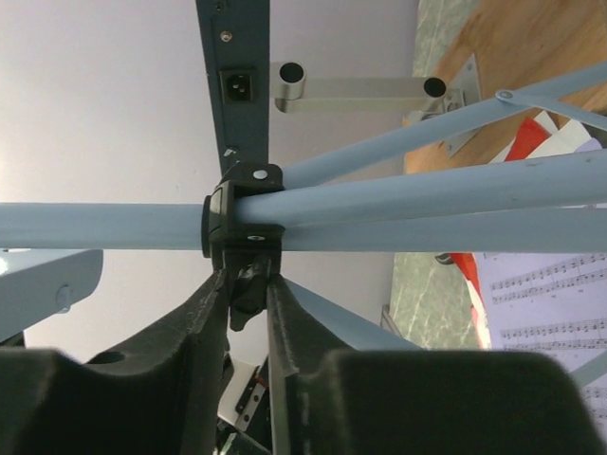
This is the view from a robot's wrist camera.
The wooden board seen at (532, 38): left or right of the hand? Right!
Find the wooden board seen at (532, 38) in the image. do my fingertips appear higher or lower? Lower.
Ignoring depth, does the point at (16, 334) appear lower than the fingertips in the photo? Yes.
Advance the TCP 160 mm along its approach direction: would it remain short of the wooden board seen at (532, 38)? Yes.
